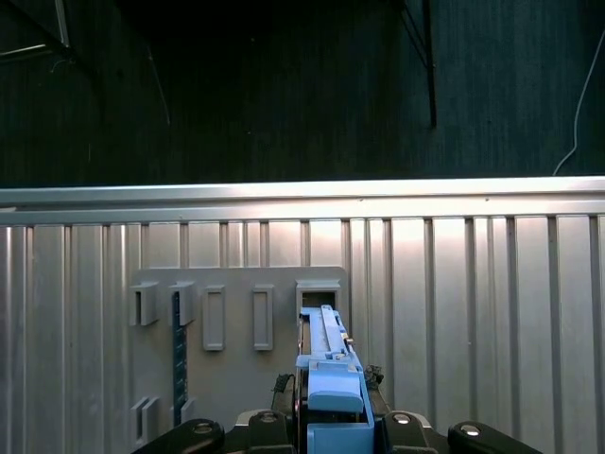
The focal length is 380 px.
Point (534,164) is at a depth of 114.0 cm.
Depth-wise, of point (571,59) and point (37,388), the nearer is point (37,388).
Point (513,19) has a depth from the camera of 115.4 cm.
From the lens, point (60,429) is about 36.6 cm away.
